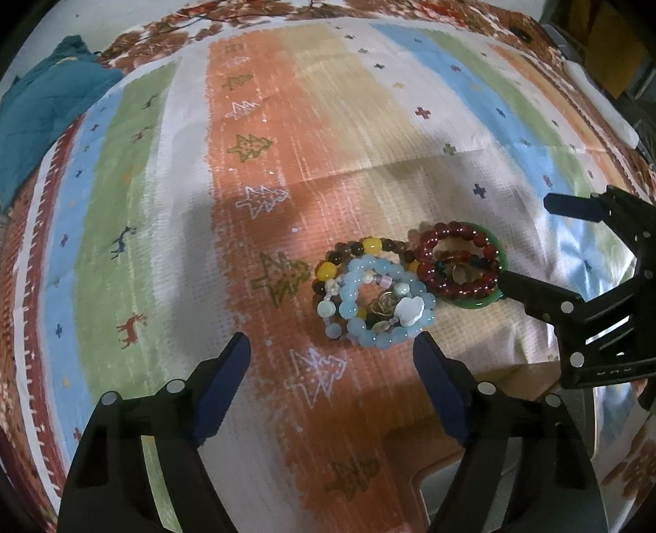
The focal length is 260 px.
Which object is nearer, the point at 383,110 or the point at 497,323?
the point at 497,323

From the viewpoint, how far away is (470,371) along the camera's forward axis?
0.508 feet

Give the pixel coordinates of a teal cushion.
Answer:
[39,116]

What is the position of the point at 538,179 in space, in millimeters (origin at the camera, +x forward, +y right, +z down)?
(214, 248, -105)

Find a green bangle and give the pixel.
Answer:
(473, 301)

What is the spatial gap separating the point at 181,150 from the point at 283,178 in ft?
0.402

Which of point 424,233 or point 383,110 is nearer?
point 424,233

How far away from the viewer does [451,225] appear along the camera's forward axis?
17.9cm

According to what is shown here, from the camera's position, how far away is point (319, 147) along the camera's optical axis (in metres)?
0.214

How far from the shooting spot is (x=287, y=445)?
0.132 meters

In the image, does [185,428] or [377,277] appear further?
[377,277]

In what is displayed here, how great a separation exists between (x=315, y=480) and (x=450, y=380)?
0.123 m

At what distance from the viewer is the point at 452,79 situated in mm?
271

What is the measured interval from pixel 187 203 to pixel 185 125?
0.388 feet

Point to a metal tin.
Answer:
(491, 498)

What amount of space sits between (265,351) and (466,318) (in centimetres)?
14.5

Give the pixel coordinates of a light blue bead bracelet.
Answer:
(381, 304)

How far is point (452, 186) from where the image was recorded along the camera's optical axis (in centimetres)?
20.4

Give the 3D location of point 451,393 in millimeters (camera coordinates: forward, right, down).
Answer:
(71, 41, 42)

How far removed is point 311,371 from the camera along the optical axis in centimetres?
15.1

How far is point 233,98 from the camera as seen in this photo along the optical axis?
23.9 cm
